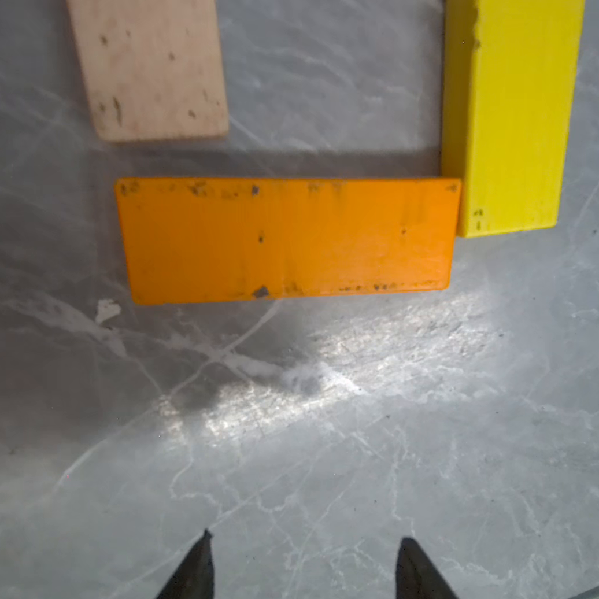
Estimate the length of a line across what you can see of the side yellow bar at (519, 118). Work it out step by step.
Real span ≈ 3.3 cm
Edges: (442, 116), (569, 120)
Span in the image = √((569 − 442)² + (120 − 116)²) = 127 px
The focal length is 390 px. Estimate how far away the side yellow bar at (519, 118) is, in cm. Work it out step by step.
Distance from the camera = focal length × real span / span in the image = 390 × 3.3 / 127 = 10.1 cm
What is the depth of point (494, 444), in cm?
15.2
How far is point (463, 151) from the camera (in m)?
0.103
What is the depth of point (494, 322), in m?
0.134
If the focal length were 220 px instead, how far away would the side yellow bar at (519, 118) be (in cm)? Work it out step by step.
Distance from the camera = focal length × real span / span in the image = 220 × 3.3 / 127 = 5.7 cm
